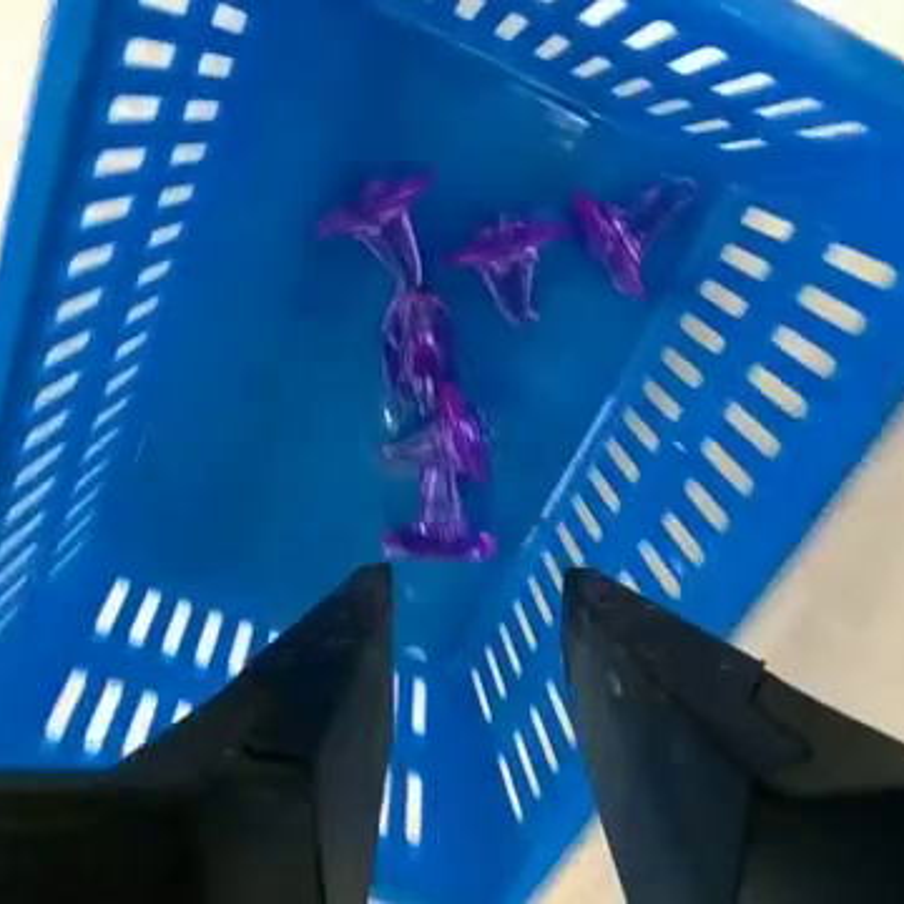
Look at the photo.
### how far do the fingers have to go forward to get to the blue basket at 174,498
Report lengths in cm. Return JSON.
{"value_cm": 6.0}

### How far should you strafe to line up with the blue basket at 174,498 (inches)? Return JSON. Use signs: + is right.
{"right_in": -2.3}

